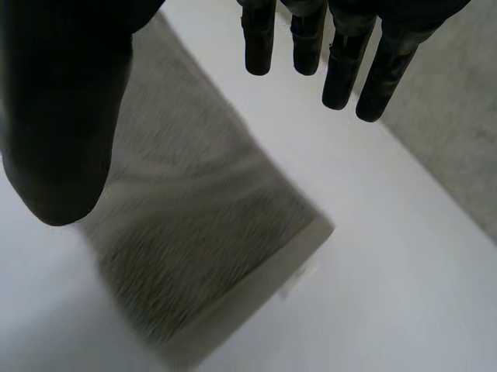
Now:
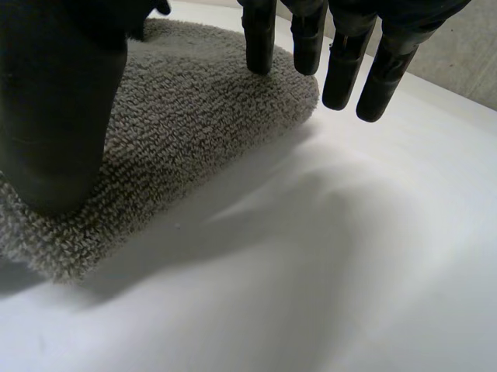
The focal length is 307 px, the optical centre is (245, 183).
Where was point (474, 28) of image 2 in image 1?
out of view
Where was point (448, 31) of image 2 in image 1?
out of view
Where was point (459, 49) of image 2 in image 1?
out of view
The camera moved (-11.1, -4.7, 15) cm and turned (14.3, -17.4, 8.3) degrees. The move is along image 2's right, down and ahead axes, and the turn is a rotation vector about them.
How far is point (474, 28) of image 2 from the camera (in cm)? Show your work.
Match in image 1: out of view, so can't triangulate
Depth ≈ 50.1 cm
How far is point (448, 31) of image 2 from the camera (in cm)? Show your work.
Match in image 1: out of view, so can't triangulate
Depth ≈ 52.9 cm
